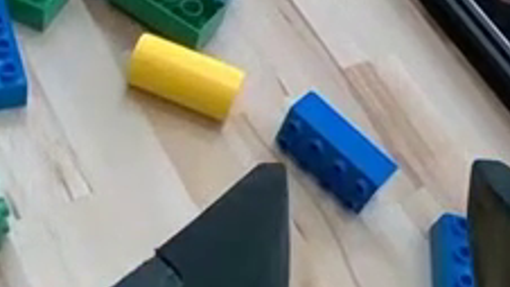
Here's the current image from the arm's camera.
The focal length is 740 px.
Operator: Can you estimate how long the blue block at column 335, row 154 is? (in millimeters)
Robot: 61 millimeters
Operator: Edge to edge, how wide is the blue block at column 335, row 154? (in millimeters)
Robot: 34 millimeters
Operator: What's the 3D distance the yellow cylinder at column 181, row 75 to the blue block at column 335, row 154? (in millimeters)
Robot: 93 millimeters
